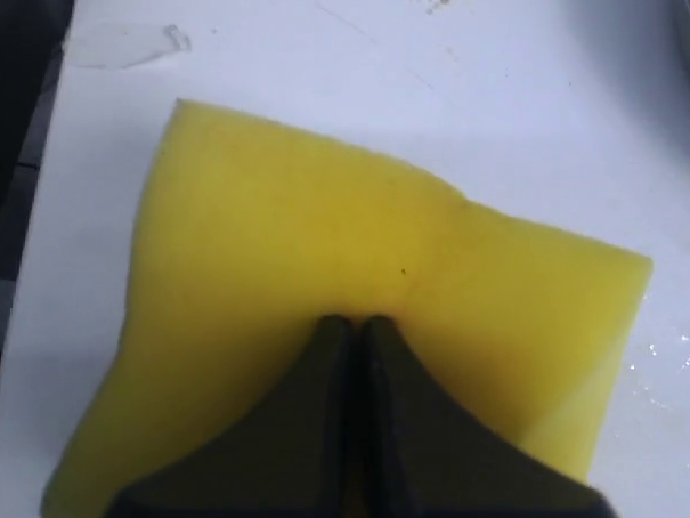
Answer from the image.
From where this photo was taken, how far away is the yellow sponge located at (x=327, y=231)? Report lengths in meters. 0.131 meters.
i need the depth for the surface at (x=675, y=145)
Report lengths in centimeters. 19.8 centimeters.
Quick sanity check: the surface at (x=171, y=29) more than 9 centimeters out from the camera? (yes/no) Yes.
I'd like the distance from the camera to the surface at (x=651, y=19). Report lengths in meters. 0.213 meters.
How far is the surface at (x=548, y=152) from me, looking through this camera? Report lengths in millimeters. 194 millimeters.
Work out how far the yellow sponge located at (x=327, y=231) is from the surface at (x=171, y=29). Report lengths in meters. 0.118 meters.
